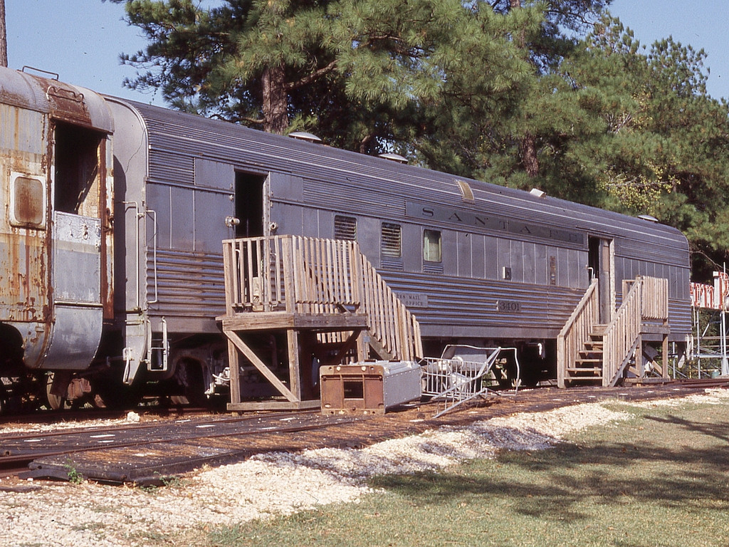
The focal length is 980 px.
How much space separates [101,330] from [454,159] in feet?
59.7

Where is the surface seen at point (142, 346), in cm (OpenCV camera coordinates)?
(-259, 85, 1142)

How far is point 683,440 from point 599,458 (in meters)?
2.14

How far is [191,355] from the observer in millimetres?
12711

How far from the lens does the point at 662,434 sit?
1145cm

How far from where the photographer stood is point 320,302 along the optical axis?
1284 centimetres

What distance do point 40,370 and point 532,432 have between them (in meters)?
5.66

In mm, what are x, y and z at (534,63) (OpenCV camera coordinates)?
(5406, -6698, 31156)

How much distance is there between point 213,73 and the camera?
2317 cm

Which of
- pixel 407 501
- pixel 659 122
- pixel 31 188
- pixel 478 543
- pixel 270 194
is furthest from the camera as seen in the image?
pixel 659 122

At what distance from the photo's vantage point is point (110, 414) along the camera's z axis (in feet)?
40.6

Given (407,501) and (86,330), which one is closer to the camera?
(407,501)

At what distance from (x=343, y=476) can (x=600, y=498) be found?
6.25 feet

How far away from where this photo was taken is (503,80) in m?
21.0

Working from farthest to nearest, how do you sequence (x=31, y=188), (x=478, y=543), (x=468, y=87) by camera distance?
(x=468, y=87) > (x=31, y=188) > (x=478, y=543)

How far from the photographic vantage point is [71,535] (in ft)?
16.7

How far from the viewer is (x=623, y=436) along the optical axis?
11.1 meters

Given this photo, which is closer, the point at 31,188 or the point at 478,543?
the point at 478,543

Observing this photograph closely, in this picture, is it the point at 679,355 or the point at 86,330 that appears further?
the point at 679,355

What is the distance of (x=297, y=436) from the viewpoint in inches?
352

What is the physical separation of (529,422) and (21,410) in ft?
21.1

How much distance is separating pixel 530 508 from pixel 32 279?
6056 millimetres

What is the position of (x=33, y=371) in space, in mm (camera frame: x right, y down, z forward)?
(-4009, 1184, 11836)
